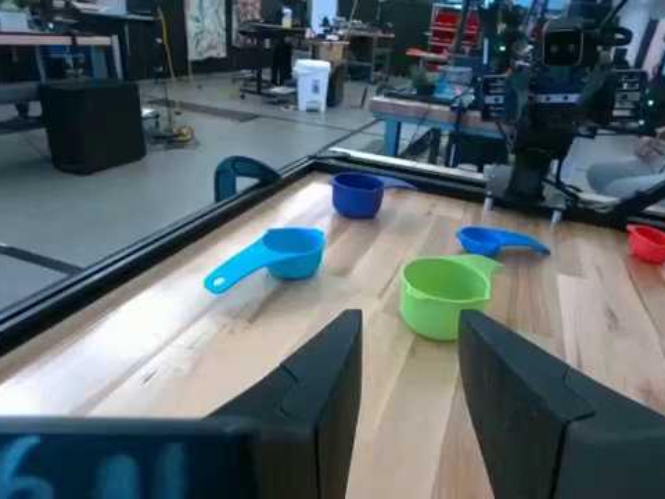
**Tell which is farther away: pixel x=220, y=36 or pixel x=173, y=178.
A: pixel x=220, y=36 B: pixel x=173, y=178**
A

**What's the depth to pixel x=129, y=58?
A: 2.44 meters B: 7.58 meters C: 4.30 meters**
C

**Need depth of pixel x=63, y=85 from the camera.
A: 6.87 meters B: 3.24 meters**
B

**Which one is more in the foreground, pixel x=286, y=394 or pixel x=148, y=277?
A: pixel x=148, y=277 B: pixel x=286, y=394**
B

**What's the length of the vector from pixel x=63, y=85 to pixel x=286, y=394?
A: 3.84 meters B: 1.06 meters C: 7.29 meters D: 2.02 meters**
A

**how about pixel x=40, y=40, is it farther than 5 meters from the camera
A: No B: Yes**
A

